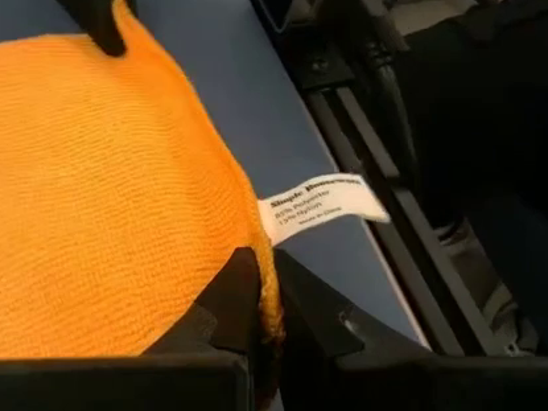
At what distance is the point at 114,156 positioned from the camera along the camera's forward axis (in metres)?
0.145

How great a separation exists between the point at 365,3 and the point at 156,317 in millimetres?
118

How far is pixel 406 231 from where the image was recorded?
0.155 meters

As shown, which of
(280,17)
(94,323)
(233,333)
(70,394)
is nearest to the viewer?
(70,394)

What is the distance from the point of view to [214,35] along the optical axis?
0.609 ft

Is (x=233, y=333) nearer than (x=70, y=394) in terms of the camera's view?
No

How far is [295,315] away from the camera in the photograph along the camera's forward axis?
7.7 cm

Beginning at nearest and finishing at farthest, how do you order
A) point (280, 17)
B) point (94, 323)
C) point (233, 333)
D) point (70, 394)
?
point (70, 394) → point (233, 333) → point (94, 323) → point (280, 17)

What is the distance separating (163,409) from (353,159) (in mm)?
137

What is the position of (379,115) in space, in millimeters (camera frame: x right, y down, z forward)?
(38, -33, 159)

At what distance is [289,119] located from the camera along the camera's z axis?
170 millimetres

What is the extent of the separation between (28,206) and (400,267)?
12.5 cm

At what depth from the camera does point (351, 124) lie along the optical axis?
0.562 feet

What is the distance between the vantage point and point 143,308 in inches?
4.79

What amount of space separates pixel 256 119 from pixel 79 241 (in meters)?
0.081

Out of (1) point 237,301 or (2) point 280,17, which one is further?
(2) point 280,17

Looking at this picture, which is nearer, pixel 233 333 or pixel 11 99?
pixel 233 333

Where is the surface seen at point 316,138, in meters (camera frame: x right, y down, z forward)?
(0.016, -0.026, 0.167)

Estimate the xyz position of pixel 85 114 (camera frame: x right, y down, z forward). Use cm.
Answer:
(-7.0, -3.4, 15.1)

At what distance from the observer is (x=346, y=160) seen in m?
0.162

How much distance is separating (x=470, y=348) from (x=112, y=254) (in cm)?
11.5

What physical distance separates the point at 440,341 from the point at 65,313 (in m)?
0.113

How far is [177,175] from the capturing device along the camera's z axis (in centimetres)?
14.1
